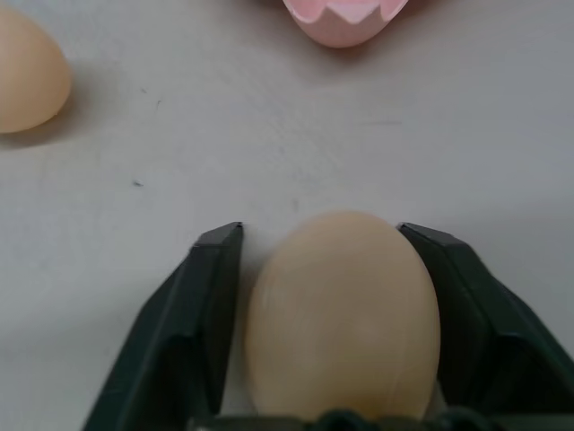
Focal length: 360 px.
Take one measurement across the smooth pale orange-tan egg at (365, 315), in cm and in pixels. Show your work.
Physical size ≈ 4.0 cm
Endpoints: (248, 315), (438, 315)
Apparent size = 438 - 248 = 190 px
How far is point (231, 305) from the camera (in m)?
0.083
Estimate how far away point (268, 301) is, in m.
0.077
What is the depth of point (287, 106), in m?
0.116
